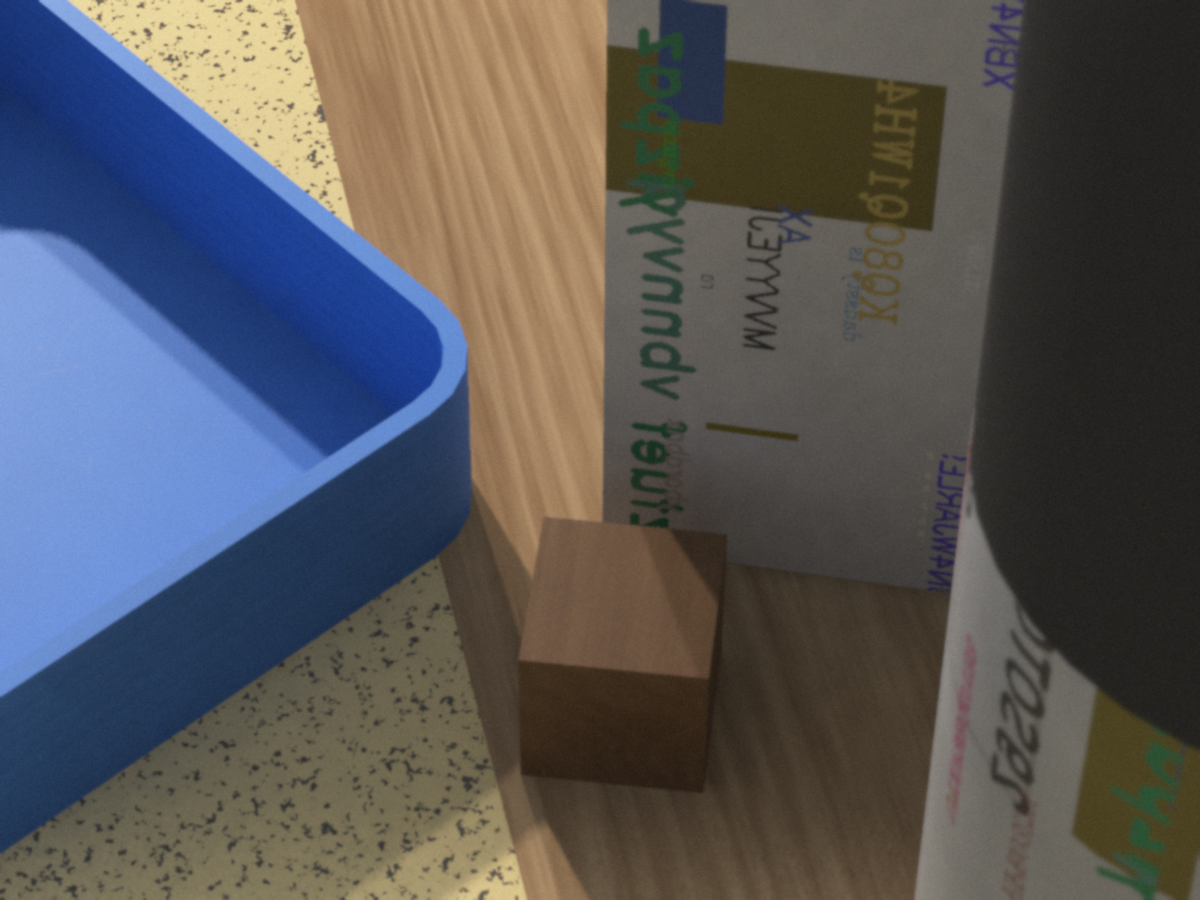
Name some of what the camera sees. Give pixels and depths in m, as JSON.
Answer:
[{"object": "block", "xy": [621, 654], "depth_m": 0.547}]

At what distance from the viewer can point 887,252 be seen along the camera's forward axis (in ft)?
1.764

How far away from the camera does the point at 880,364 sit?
555 mm

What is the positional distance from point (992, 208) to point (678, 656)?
82mm

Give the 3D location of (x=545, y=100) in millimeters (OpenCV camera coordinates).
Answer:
(-10, -64, 671)

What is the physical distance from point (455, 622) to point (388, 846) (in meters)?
0.045

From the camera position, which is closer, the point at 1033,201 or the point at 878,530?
the point at 1033,201

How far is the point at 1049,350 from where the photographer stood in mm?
363

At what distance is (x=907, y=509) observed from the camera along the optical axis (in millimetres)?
579

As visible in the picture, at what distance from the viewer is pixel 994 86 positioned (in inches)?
20.08

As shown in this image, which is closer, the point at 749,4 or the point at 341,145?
the point at 749,4

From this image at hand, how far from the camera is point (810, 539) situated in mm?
588

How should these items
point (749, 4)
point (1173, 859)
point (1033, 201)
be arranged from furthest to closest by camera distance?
1. point (749, 4)
2. point (1173, 859)
3. point (1033, 201)

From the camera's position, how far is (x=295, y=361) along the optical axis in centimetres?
62.3

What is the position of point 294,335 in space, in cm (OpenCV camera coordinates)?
(-5.2, -2.0, 62.7)

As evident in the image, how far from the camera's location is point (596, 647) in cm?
54.8

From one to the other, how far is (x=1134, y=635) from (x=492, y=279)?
28.2 cm
